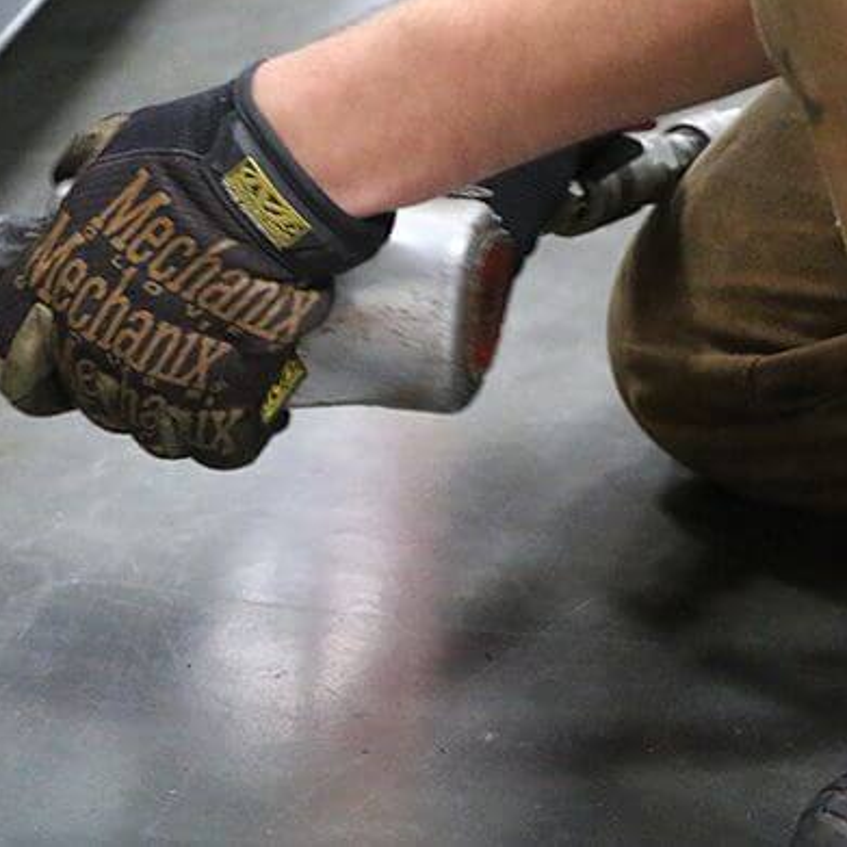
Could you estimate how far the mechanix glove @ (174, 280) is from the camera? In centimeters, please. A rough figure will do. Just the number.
179

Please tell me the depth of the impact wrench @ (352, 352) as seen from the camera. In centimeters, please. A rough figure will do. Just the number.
181

